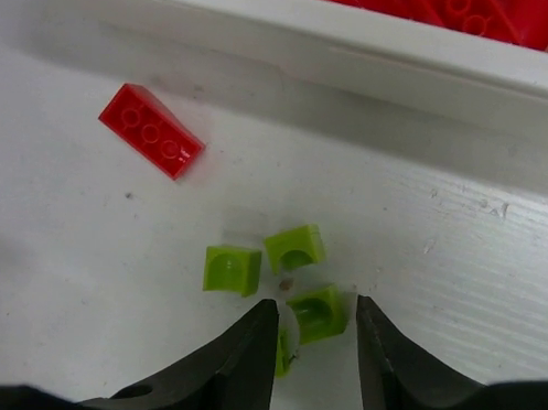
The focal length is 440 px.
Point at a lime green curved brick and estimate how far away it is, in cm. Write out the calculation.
Position in the image: (233, 267)
Edges: (205, 266), (260, 274)
Span in pixels = √((260 − 205)² + (274 − 266)²) = 56 px
Actual span ≈ 1.9 cm
Depth = focal length × actual span / span in pixels = 440 × 1.9 / 56 = 14.9 cm
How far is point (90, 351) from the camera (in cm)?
17.4
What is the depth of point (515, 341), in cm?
14.5
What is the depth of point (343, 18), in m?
0.09
